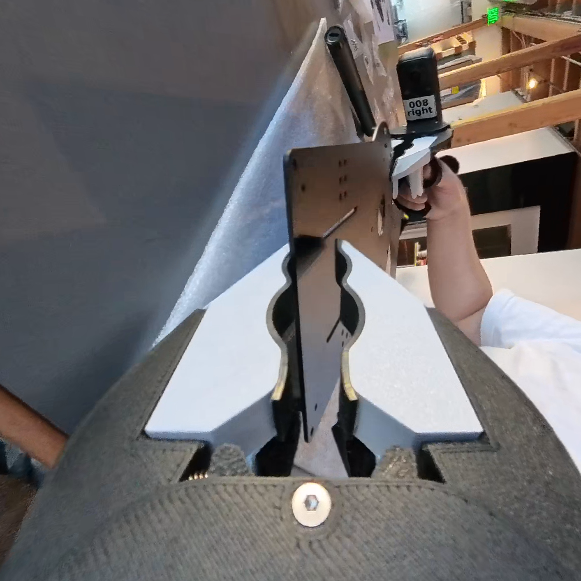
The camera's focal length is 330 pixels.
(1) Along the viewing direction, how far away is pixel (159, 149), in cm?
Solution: 10.8 cm
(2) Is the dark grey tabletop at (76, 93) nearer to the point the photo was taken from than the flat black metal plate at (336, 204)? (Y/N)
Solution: Y
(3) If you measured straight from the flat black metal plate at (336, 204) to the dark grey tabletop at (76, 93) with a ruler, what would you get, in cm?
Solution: 10.6 cm
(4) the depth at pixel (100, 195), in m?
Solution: 0.090 m
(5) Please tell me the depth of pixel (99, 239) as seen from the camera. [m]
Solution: 0.089 m
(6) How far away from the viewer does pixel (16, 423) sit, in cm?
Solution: 7.5 cm
